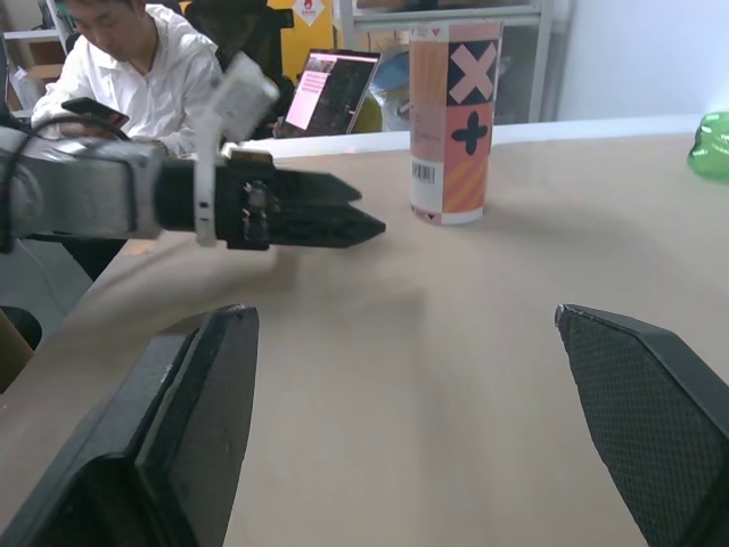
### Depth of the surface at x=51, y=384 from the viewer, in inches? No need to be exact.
9 in

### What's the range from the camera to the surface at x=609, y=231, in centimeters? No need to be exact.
35 cm

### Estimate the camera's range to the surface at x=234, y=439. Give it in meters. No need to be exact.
0.08 m

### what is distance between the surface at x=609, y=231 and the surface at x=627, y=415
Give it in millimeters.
315 mm

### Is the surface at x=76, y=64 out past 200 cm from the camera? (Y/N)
N

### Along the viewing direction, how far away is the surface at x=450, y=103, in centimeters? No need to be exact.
33 cm

